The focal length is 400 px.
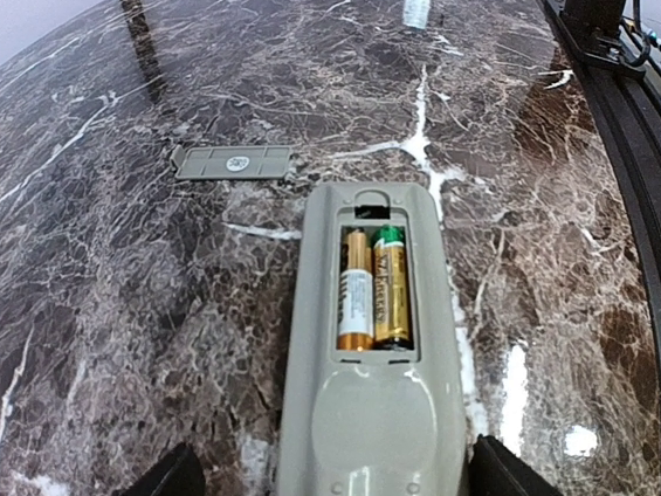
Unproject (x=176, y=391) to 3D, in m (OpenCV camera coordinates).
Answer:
(-0.050, 0.047, 0.119)

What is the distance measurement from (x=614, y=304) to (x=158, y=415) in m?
0.170

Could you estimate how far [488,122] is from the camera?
20.7cm

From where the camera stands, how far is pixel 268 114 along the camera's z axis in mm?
220

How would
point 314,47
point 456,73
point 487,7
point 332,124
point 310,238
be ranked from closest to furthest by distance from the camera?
point 310,238, point 332,124, point 456,73, point 314,47, point 487,7

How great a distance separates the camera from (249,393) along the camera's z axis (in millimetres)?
118

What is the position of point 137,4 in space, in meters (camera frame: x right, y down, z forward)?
(-0.287, -0.363, 0.474)

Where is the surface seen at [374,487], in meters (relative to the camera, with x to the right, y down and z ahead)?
(0.010, 0.055, 0.080)

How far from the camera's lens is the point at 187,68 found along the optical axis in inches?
10.84

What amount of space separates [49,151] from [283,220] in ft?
0.613

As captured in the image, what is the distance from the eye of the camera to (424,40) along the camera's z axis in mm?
288

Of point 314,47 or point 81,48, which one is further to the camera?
point 81,48

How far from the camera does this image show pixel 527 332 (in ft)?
0.412

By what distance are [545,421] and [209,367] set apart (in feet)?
0.360

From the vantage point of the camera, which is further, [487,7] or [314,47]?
[487,7]

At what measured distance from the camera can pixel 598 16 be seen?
0.283 metres

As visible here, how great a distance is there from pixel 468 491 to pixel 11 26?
2.464ft

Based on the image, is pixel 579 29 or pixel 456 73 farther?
pixel 579 29

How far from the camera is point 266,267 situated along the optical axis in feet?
0.491

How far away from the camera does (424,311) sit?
0.361 ft

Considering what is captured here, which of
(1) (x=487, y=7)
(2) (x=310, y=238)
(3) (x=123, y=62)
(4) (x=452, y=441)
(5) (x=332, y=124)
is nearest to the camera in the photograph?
(4) (x=452, y=441)

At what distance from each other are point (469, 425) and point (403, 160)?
4.84 inches

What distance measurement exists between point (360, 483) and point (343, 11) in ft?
1.273
